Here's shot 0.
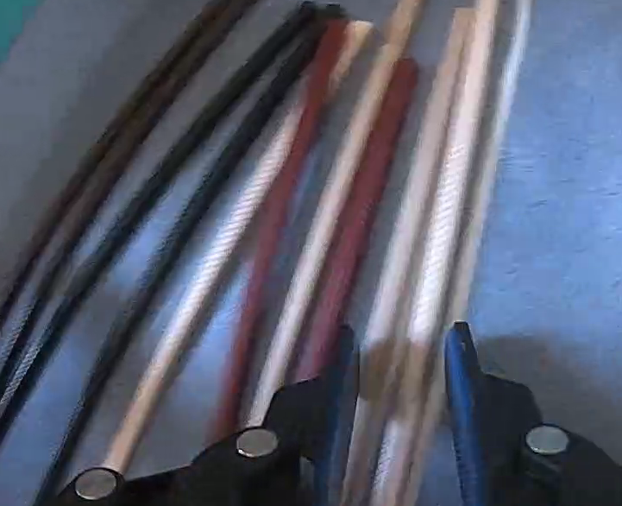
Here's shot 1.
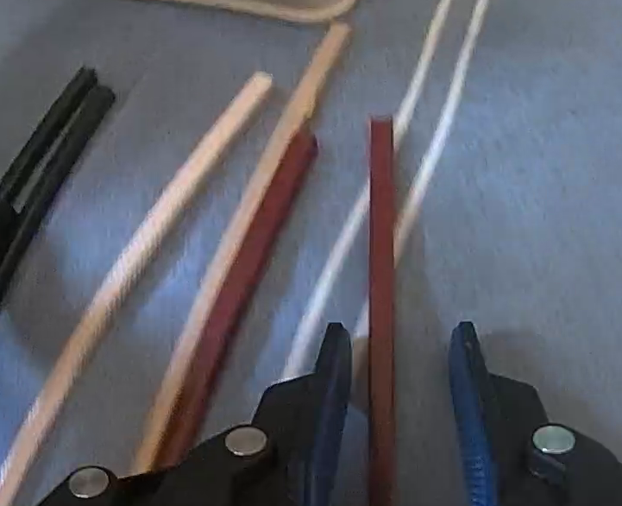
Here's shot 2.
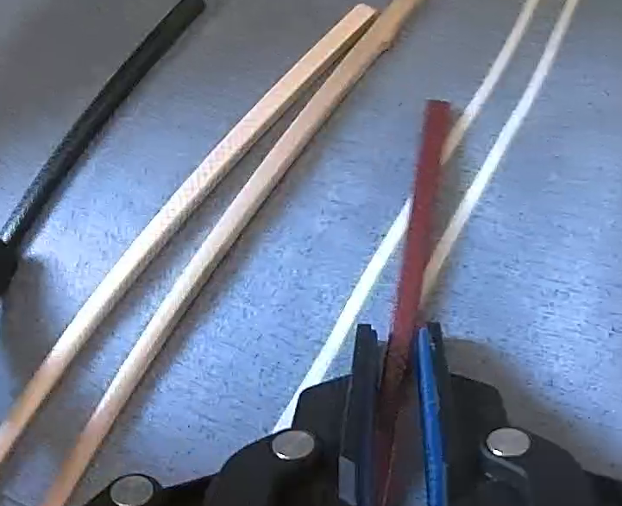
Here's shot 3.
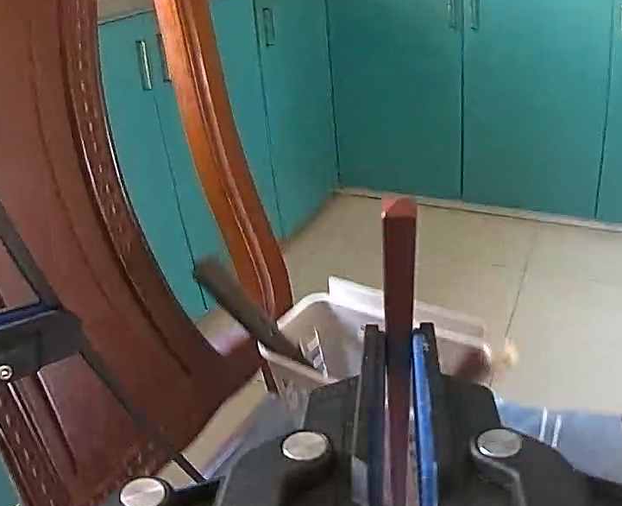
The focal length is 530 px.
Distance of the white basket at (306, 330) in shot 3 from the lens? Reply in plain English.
The depth of the white basket at (306, 330) in shot 3 is 15.2 inches.

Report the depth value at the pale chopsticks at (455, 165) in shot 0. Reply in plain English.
The pale chopsticks at (455, 165) in shot 0 lies at roughly 6.1 inches from the camera.

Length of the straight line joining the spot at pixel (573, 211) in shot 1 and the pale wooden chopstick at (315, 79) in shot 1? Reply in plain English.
The segment joining the spot at pixel (573, 211) in shot 1 and the pale wooden chopstick at (315, 79) in shot 1 has a length of 3.6 inches.

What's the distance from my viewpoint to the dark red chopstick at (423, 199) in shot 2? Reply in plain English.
From where the picture was taken, the dark red chopstick at (423, 199) in shot 2 is about 5.6 inches away.

